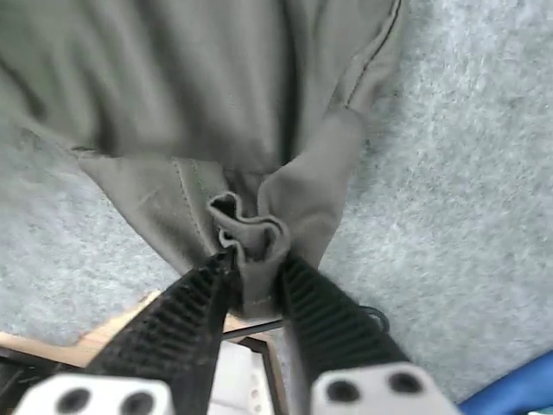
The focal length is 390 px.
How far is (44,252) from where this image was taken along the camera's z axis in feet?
0.696

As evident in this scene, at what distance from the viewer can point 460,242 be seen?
8.53 inches

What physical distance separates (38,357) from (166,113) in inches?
6.41

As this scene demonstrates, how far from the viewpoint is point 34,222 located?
0.680ft

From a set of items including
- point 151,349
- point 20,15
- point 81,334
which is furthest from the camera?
point 81,334

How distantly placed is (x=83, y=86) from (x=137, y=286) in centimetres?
10.9

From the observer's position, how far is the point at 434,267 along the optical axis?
8.67 inches

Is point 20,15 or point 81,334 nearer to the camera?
point 20,15

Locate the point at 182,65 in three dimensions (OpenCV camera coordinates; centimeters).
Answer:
(-4.2, -6.5, 18.7)

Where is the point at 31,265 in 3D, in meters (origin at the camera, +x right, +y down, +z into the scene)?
(-0.130, 0.035, 0.214)

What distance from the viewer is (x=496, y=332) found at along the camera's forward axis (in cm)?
23.2

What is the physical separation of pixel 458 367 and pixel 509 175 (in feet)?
0.388

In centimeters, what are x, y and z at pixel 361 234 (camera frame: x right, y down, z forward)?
(4.9, 1.8, 21.4)

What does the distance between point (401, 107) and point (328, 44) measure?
48 mm

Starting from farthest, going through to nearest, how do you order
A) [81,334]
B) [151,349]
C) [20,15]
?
[81,334], [20,15], [151,349]

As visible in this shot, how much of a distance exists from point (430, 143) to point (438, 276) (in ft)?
0.249

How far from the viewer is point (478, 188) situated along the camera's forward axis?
208 mm

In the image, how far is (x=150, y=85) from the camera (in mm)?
188

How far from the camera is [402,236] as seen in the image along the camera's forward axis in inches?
8.46

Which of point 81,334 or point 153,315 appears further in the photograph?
point 81,334

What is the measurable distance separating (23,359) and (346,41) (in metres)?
0.248

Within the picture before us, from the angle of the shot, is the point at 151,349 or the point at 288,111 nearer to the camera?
the point at 151,349

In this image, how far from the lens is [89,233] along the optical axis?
21.0 cm
